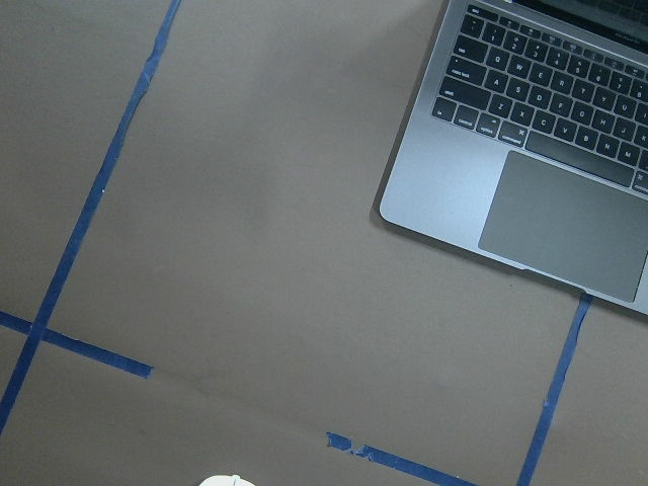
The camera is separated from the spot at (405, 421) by 370 mm.
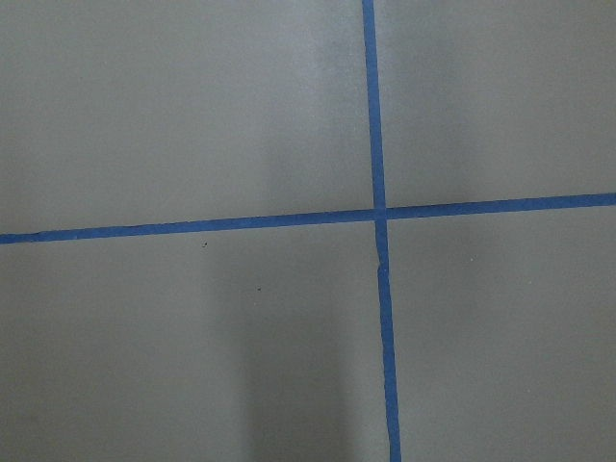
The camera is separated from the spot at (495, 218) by 370 mm.
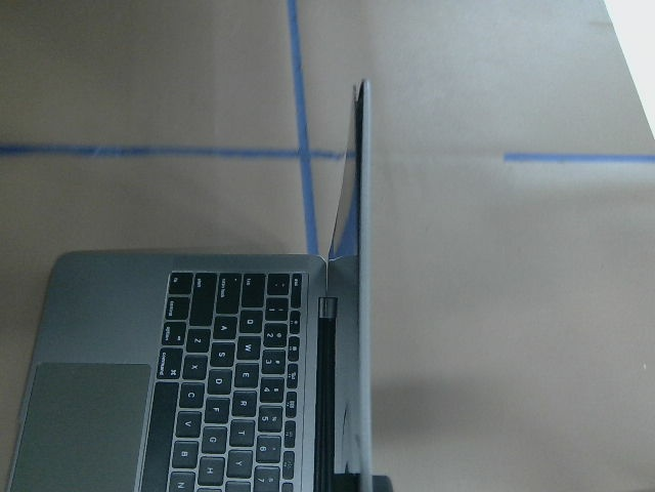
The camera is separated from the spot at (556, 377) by 421 mm.
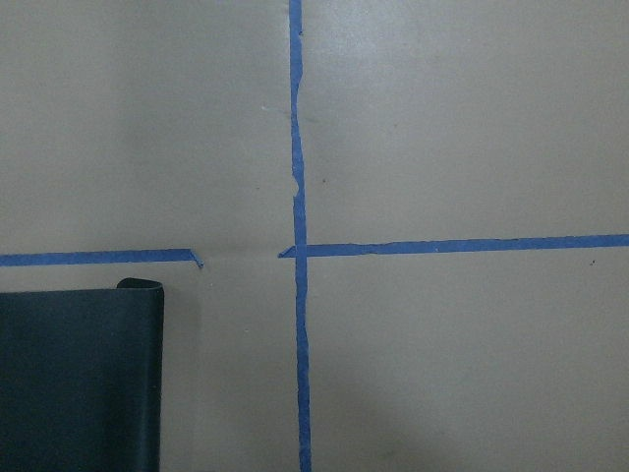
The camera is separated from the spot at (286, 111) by 370 mm.
